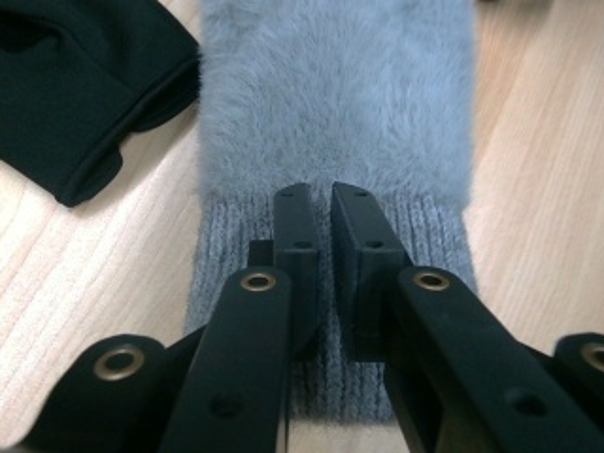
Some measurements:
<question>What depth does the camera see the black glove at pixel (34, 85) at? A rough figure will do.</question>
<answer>approximately 146 millimetres</answer>
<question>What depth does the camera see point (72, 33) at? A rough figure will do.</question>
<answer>approximately 158 millimetres</answer>
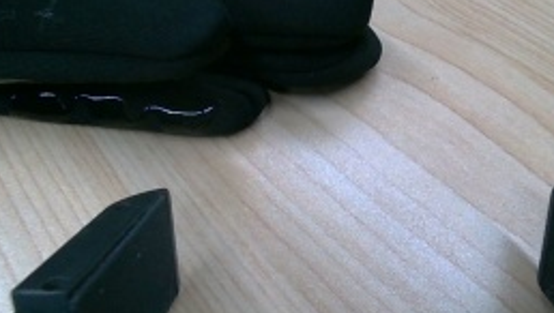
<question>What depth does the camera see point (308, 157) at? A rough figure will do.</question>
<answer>approximately 117 millimetres</answer>
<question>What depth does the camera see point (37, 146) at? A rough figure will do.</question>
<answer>approximately 124 millimetres</answer>
